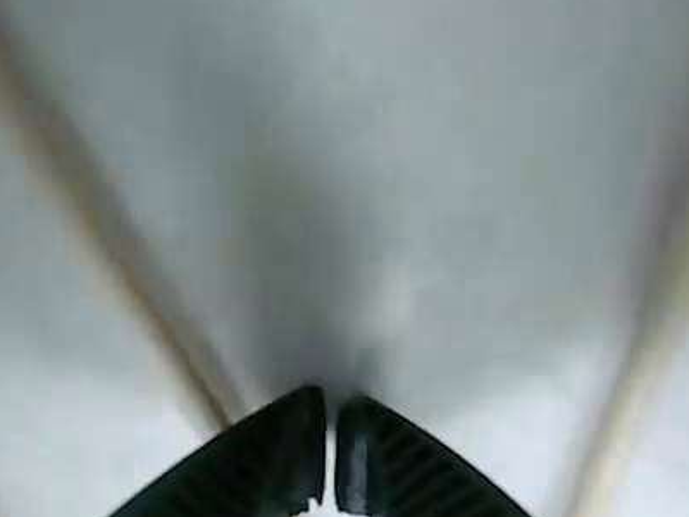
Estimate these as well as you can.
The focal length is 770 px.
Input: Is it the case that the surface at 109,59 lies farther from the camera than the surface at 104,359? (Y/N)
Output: N
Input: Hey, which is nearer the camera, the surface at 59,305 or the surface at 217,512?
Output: the surface at 217,512
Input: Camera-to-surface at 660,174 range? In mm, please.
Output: 114 mm
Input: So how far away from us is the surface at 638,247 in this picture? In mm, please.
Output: 119 mm
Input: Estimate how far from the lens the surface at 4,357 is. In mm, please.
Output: 132 mm
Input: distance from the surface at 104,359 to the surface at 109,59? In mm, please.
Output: 49 mm
